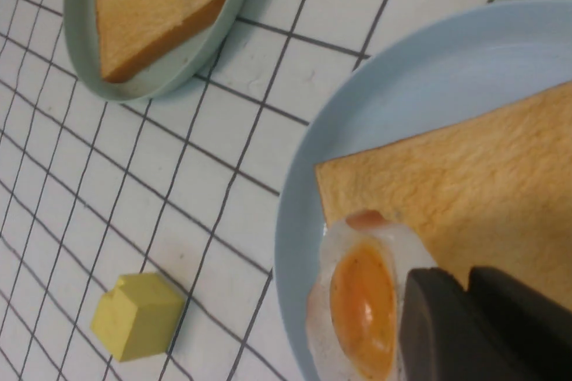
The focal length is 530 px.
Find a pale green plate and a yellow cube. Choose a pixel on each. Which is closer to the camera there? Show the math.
Pale green plate: pixel (158, 80), depth ~ 37.1 cm
Yellow cube: pixel (137, 313), depth ~ 30.5 cm
Depths: 30.5 < 37.1
Closer: yellow cube
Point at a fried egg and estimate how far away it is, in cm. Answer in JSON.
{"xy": [373, 249], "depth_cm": 15.2}
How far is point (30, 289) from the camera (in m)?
0.481
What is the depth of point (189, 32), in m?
0.346
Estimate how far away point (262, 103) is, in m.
0.312
